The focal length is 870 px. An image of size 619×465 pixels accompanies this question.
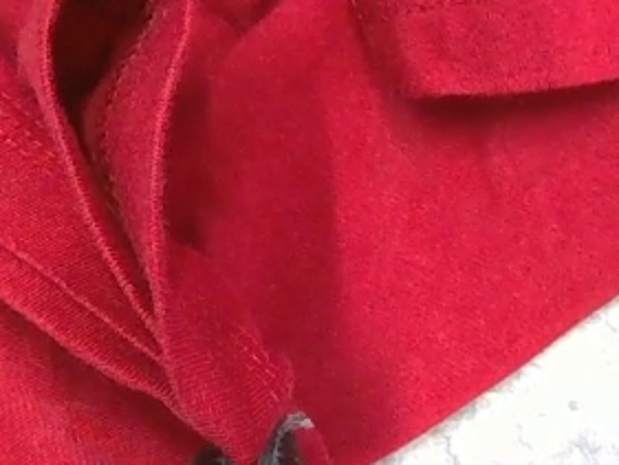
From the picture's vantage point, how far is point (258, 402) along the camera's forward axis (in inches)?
5.52

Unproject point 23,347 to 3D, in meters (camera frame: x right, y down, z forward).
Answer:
(-0.060, 0.024, 0.178)

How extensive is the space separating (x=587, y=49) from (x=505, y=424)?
8.4 centimetres

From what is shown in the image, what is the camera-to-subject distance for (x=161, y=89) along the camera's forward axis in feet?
0.476

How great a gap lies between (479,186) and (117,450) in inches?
3.83

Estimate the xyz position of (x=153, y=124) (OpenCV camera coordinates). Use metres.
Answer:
(-0.025, -0.017, 0.142)

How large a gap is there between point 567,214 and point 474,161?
2.4 centimetres

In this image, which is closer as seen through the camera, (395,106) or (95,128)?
(95,128)

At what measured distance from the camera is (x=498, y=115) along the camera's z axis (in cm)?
19.3

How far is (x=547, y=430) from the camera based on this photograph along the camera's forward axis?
0.661ft

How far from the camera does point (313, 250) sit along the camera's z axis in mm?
195

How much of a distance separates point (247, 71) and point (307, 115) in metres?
0.016

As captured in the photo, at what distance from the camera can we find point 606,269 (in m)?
0.195

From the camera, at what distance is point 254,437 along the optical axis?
0.133m

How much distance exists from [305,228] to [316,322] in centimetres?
2.1

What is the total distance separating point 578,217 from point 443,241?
0.098ft

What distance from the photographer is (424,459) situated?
0.201 metres

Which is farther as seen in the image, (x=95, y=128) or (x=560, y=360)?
(x=560, y=360)

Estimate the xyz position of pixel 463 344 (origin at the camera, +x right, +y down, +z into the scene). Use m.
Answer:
(0.034, 0.025, 0.194)

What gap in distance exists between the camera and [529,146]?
19.4 cm
